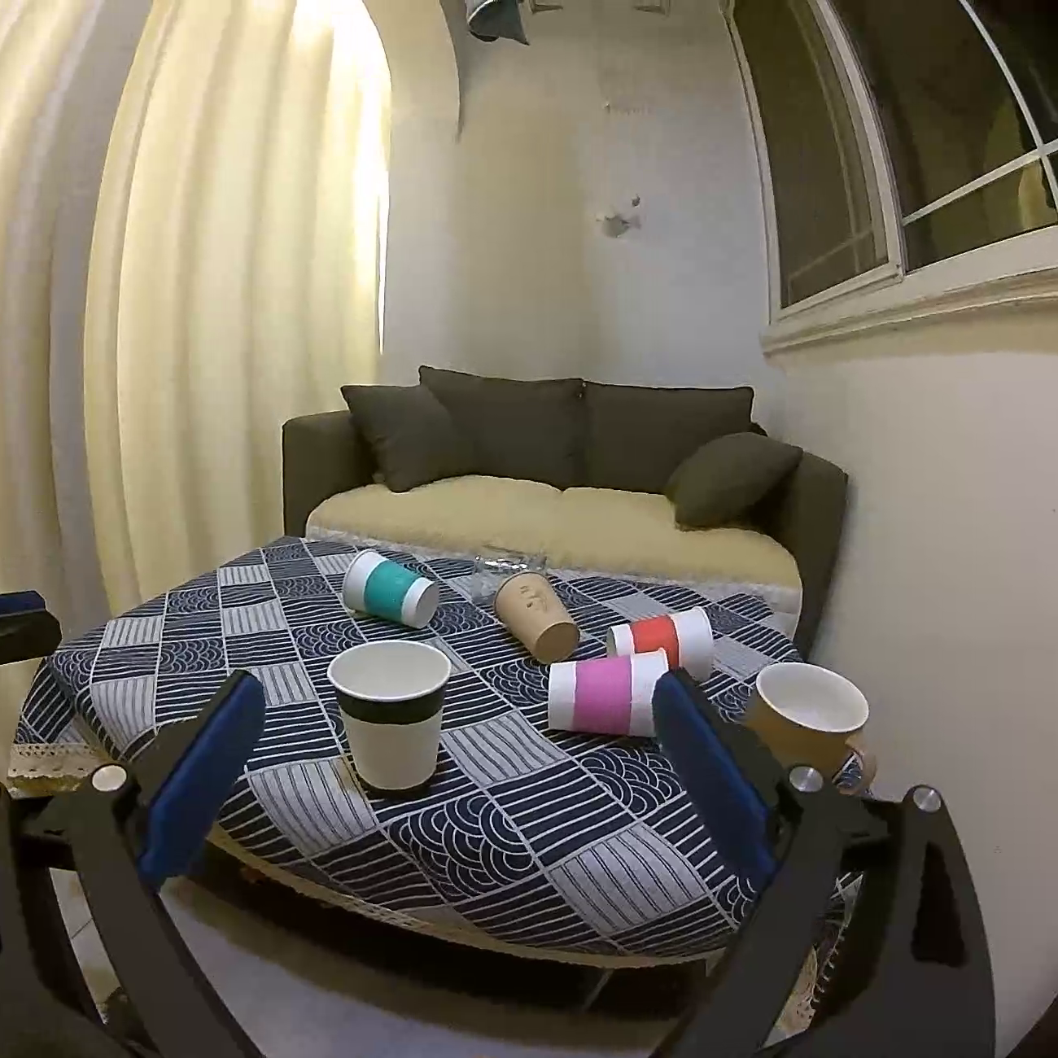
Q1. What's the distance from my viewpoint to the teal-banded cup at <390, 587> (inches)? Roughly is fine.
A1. The depth is 21 in.

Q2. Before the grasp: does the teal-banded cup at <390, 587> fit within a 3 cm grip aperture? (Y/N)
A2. N

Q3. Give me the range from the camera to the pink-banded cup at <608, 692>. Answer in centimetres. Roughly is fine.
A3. The camera is 35 cm from the pink-banded cup at <608, 692>.

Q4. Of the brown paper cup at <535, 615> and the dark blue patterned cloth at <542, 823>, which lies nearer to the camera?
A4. It looks like the dark blue patterned cloth is nearer.

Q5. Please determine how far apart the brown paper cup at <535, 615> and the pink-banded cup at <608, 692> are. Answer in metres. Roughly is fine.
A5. That's roughly 0.14 m.

